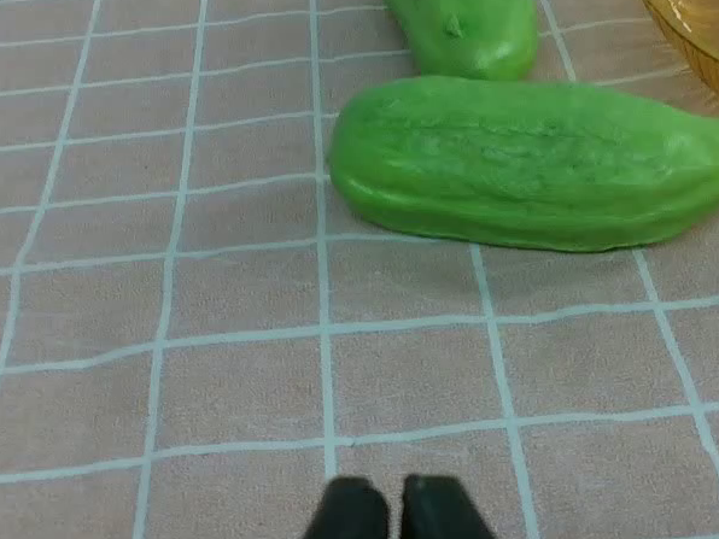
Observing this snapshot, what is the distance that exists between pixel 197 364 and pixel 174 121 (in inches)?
5.03

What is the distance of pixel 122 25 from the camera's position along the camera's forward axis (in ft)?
1.51

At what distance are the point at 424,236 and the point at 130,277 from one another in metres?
0.09

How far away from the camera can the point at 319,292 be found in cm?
32.4

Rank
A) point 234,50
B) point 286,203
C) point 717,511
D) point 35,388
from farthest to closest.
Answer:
point 234,50 > point 286,203 > point 35,388 > point 717,511

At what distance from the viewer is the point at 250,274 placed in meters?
0.33

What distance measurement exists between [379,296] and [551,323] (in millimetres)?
51

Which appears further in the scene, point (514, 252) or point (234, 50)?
point (234, 50)

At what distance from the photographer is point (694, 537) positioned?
252 millimetres

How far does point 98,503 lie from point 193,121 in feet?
0.56

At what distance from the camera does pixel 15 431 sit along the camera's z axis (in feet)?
0.96

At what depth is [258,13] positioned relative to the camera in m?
0.46

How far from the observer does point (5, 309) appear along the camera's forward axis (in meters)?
0.33

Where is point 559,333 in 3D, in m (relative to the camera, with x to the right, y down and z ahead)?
(0.056, 0.018, 0.304)

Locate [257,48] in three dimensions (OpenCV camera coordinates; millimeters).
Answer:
(-41, -88, 438)

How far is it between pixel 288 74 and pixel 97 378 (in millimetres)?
163

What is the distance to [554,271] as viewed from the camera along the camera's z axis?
32.3 centimetres

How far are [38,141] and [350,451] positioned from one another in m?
0.19

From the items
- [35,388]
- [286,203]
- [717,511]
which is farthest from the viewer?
[286,203]

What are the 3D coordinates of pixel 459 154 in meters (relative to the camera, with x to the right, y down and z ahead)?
(0.029, -0.033, 0.313)

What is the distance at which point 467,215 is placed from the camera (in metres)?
0.32

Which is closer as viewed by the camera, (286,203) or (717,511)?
(717,511)

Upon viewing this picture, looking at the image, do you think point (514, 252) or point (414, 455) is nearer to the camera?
point (414, 455)
